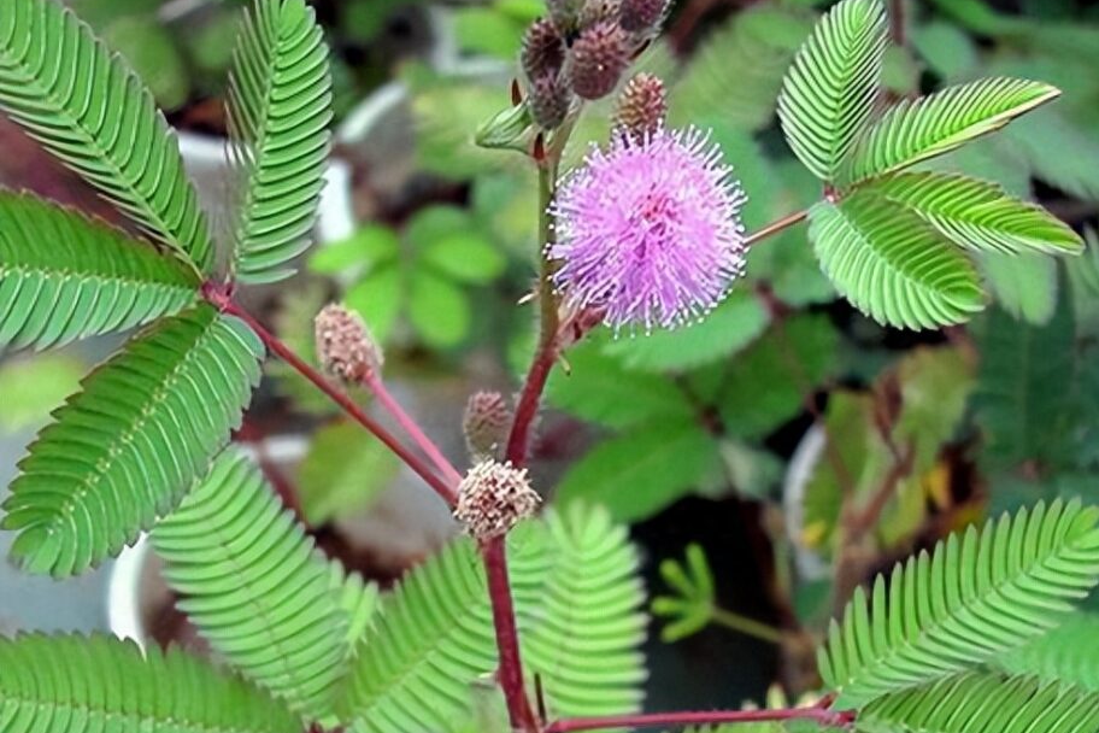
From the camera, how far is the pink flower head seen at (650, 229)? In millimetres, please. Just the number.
208
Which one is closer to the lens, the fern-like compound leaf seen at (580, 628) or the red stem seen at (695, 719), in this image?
red stem
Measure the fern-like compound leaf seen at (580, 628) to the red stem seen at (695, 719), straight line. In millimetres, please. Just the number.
56
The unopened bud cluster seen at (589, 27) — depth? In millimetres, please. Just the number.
206
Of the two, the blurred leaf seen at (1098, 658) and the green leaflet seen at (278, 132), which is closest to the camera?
green leaflet
